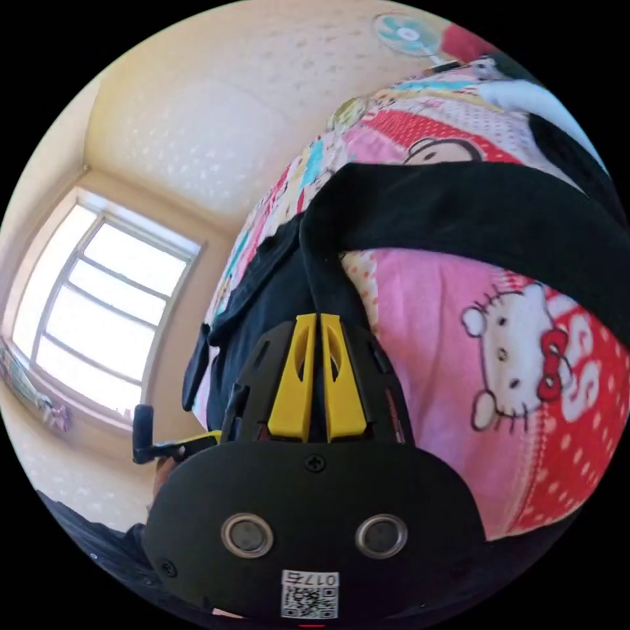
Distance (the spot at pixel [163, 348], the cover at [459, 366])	191.9 cm
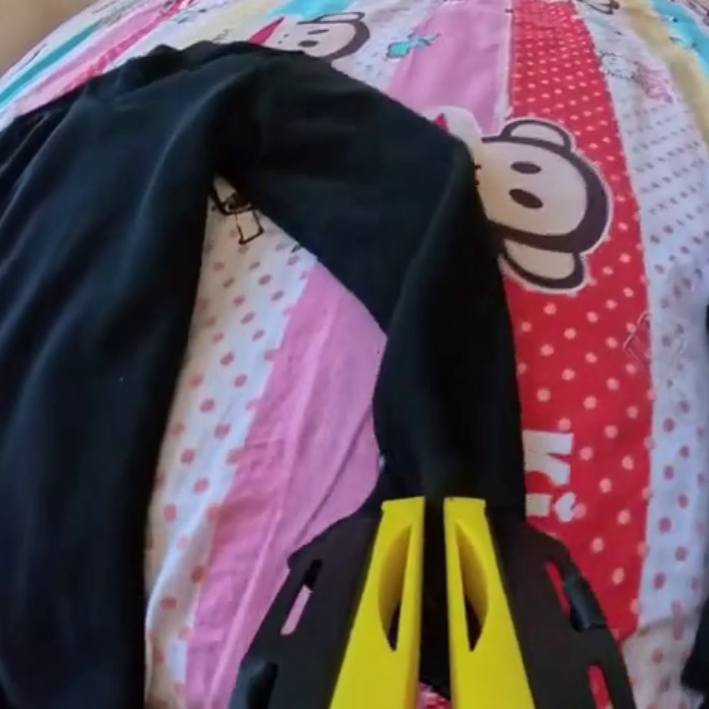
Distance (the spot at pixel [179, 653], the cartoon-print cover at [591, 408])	27.7 cm
